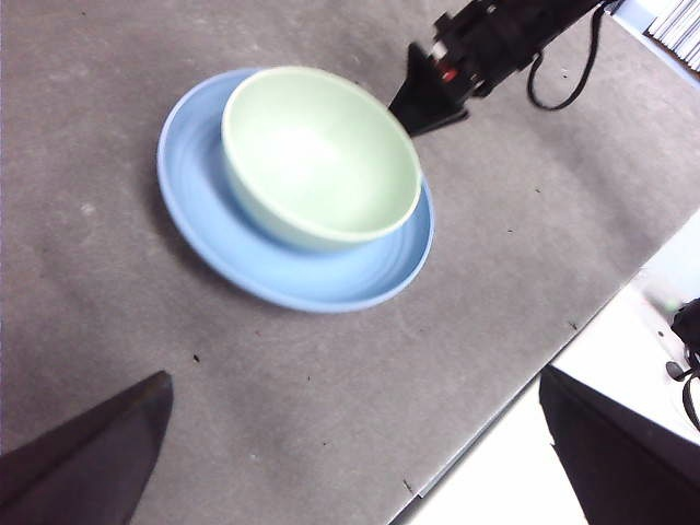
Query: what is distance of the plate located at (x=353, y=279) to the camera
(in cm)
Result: Its depth is about 38.1 cm.
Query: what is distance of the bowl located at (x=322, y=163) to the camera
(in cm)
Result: Its depth is about 41.4 cm.
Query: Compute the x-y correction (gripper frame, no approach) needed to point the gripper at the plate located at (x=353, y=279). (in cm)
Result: It's 0.4 cm left and 7.4 cm down.
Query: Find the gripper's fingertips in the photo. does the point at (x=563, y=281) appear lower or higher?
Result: In the photo, the point at (x=563, y=281) appears higher than the gripper's fingertips.
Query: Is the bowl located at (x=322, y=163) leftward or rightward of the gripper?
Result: Pretty sure it's left.
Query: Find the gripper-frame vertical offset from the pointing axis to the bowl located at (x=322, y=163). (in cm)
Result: Roughly 0.4 cm up.
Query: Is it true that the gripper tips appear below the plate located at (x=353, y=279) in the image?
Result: Yes.
